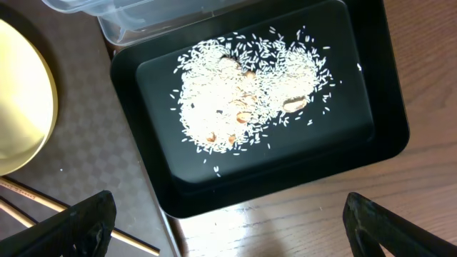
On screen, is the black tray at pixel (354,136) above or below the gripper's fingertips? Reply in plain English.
The black tray at pixel (354,136) appears above the gripper's fingertips in the picture.
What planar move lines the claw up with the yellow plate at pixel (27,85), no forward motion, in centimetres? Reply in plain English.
You'd go 23.3 centimetres to the left and 0.5 centimetres up.
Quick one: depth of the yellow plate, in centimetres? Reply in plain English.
Roughly 26.7 centimetres.
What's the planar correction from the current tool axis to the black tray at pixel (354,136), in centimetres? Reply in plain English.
To line the gripper up with the black tray at pixel (354,136) in its own frame, it should move 15.1 centimetres to the right and 5.3 centimetres down.
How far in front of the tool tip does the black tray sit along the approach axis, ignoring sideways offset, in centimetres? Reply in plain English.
The black tray is 17.4 centimetres ahead.
